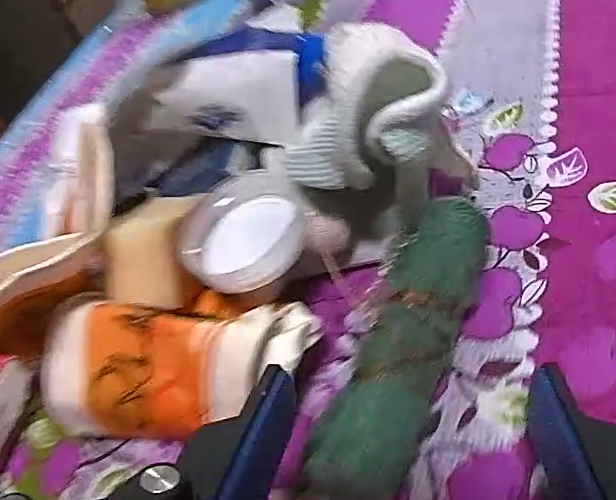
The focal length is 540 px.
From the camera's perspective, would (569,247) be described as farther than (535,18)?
No

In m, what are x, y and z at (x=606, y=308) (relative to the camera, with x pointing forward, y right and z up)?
(0.144, 0.090, -0.019)

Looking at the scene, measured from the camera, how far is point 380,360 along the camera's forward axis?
140 millimetres

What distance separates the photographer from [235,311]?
0.555 feet

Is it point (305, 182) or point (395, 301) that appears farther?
point (305, 182)

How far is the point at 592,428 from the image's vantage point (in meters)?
0.086

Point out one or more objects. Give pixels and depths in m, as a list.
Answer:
- green cloth roll [411, 367]: 0.138 m

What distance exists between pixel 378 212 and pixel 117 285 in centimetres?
9.4

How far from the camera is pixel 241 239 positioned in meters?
0.171

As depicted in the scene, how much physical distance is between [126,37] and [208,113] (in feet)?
1.343

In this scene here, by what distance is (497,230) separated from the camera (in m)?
0.180

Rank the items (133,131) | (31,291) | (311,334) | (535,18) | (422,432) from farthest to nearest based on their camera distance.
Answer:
(535,18) > (133,131) > (31,291) > (311,334) > (422,432)

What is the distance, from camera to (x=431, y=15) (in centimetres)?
29.4

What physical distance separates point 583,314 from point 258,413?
0.337 feet

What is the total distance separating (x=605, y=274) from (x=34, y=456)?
237mm

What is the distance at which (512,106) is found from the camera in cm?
21.6

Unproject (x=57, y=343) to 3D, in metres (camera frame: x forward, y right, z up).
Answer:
(0.174, -0.091, -0.033)

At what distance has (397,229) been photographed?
175 millimetres
